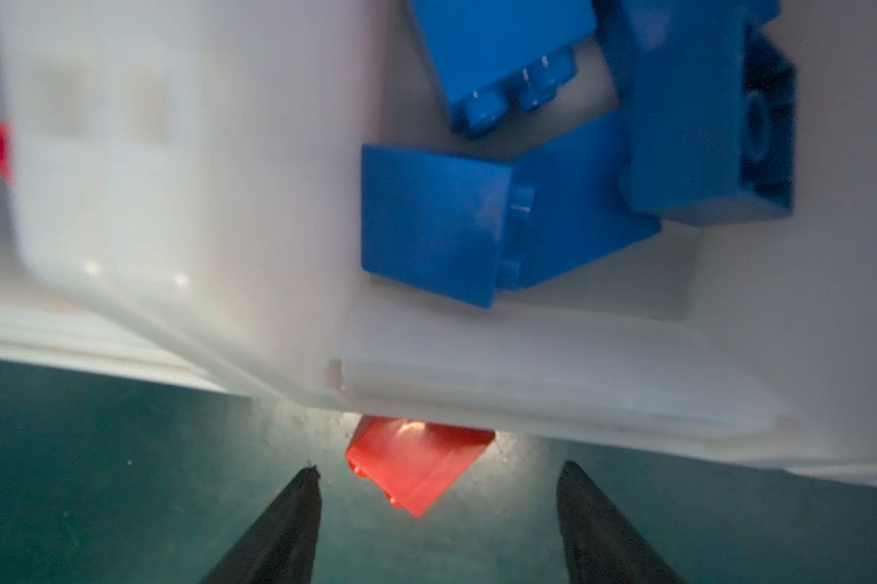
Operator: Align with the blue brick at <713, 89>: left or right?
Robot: right
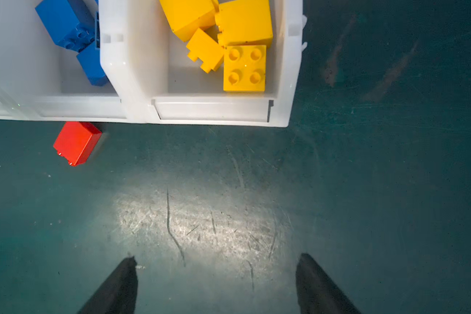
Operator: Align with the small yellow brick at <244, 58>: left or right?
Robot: right
